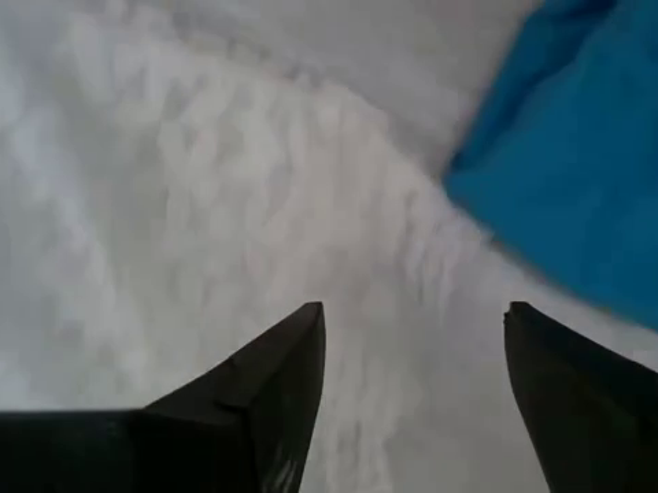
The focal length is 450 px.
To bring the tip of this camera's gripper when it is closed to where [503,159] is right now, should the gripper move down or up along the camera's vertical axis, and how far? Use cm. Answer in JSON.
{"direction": "up", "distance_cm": 5.4}

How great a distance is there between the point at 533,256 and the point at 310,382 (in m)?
0.128

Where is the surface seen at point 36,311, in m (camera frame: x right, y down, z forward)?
(-0.117, 0.026, 0.188)

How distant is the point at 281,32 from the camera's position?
185 millimetres

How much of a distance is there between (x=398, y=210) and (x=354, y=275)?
0.113ft

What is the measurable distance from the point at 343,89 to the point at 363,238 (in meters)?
0.064

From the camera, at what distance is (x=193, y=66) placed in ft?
0.606

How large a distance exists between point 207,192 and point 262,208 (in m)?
0.023

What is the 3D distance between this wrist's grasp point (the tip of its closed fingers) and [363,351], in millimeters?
85

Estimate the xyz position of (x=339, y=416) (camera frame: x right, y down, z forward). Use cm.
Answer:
(0.5, 7.3, 18.9)

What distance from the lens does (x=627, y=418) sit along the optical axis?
0.187 feet

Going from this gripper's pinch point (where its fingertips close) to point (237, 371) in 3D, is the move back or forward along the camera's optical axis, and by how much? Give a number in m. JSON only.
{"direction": "back", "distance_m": 0.036}

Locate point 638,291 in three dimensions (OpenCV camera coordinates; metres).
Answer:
(0.130, 0.019, 0.174)

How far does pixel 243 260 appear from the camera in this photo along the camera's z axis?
0.188 metres

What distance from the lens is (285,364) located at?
0.074 m

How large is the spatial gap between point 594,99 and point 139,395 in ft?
0.722

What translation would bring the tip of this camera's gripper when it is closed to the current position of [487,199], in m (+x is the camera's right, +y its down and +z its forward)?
(0.043, -0.038, 0.068)

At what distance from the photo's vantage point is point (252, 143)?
0.188 meters

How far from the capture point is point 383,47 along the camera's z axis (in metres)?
0.186

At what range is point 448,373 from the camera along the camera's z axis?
190 millimetres

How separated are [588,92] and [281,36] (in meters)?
0.127

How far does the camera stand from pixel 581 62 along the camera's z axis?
0.169 metres
